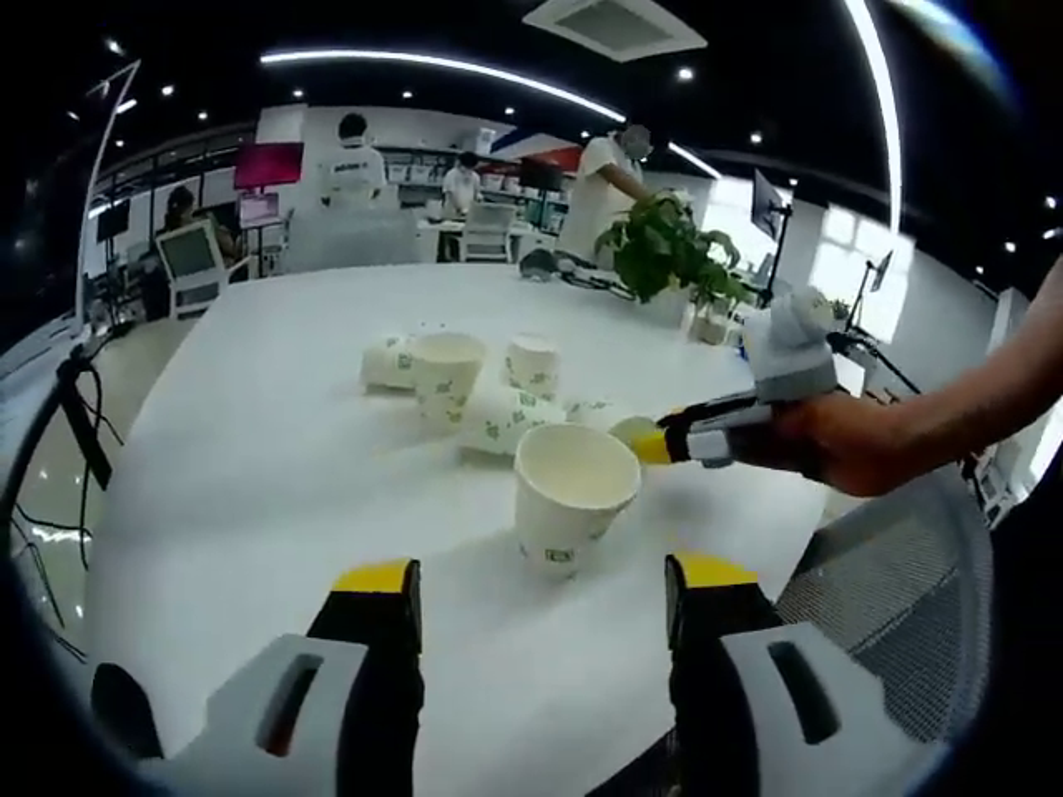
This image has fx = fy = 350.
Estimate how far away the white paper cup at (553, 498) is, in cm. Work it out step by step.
True size ~ 8.8 cm
Edge pixels: (520, 542), (604, 433)
Size in pixels = sqrt((604 - 520)**2 + (542 - 433)**2) = 138 px
Depth = focal length * true size / size in pixels = 350 * 8.8 / 138 = 22.3 cm
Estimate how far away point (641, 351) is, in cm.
64.7
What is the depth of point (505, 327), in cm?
62.7
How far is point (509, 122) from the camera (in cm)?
451.2
